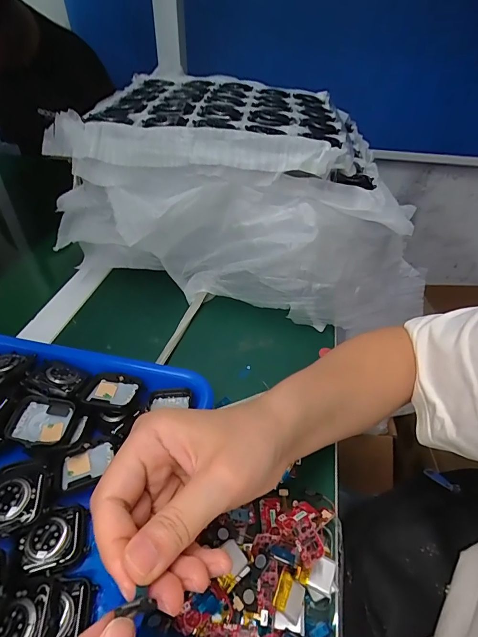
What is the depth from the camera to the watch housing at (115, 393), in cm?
29.4
